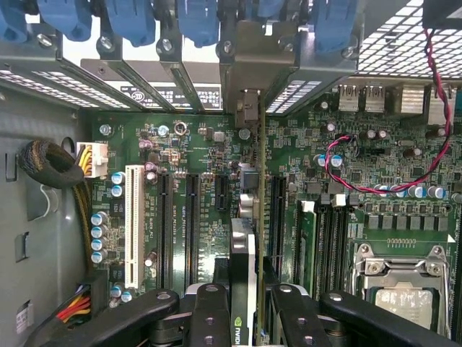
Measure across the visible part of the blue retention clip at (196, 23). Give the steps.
Real span: about 1.2 cm
Edges: (178, 24), (218, 22)
Span in pixels = sqrt((218 - 178)^2 + (24 - 22)^2) = 40 px
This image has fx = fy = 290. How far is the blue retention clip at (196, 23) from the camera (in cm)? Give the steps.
Distance = focal length * real span / span in pixels = 290 * 1.2 / 40 = 8.7 cm
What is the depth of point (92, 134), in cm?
20.9
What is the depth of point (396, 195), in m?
0.208
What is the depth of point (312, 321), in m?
0.086
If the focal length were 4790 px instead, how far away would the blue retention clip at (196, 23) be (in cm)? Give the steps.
Distance = focal length * real span / span in pixels = 4790 * 1.2 / 40 = 143.7 cm
